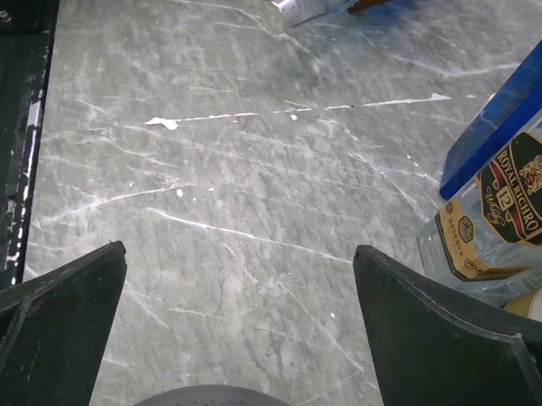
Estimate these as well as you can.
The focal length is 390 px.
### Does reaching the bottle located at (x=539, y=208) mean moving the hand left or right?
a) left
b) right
b

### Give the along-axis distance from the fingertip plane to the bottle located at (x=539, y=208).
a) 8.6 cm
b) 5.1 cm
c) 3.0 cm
b

